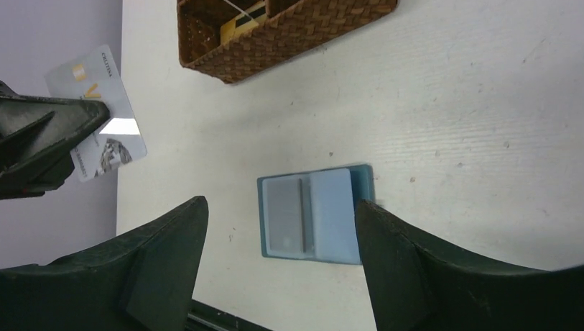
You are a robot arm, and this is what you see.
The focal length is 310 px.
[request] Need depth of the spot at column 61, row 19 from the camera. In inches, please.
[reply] About 25 in
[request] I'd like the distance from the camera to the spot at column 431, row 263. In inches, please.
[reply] About 3 in
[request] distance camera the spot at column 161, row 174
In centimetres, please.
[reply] About 57 cm
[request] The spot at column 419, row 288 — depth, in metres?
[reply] About 0.08 m
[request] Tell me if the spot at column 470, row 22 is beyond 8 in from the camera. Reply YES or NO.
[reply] YES
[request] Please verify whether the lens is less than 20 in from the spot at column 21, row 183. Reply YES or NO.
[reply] YES
